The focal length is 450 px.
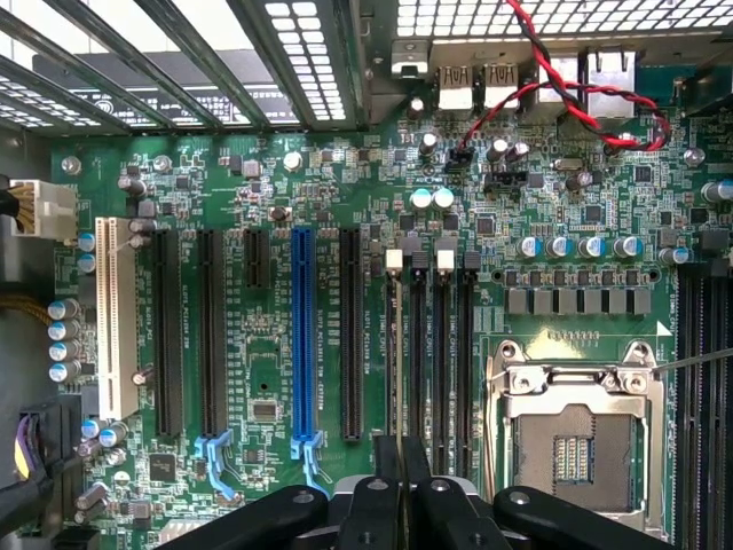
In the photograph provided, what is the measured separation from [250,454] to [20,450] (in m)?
0.087

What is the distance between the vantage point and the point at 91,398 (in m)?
0.203

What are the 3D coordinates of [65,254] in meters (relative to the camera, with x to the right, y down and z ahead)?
(-0.135, -0.011, 0.202)

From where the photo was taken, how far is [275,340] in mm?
200

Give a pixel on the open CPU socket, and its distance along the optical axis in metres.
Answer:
(573, 442), 0.193 metres

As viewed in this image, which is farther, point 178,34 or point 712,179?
point 712,179

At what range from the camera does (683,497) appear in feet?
0.631

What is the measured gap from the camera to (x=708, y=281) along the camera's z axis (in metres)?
0.188

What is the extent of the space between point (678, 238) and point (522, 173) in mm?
74

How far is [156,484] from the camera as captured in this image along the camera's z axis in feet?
0.667

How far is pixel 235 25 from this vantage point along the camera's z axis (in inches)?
8.14

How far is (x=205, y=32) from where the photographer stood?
206mm

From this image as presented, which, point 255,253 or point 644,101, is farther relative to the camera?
point 255,253

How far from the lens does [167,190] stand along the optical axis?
200 mm

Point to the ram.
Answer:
[399,367]

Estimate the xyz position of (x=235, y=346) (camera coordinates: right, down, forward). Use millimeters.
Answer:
(-58, 30, 201)

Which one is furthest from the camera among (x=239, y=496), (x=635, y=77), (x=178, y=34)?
(x=239, y=496)

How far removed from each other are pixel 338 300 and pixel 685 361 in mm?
149

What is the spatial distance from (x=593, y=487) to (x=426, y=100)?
7.16 inches
